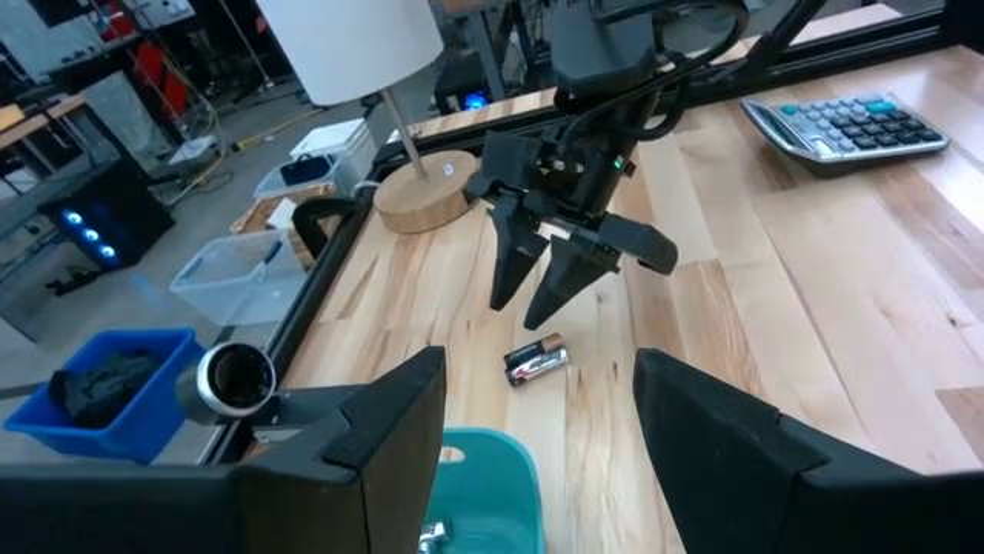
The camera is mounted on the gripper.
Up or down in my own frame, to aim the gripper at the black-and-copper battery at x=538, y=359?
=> down
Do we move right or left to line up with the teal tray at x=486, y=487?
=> left
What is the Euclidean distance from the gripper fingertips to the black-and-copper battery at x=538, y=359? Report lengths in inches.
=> 11
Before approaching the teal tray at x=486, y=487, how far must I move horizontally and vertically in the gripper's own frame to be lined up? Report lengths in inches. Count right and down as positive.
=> (-1, 6)
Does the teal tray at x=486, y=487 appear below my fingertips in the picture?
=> yes
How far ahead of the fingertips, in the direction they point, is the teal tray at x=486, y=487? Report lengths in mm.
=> 132
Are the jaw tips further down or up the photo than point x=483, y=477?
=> up
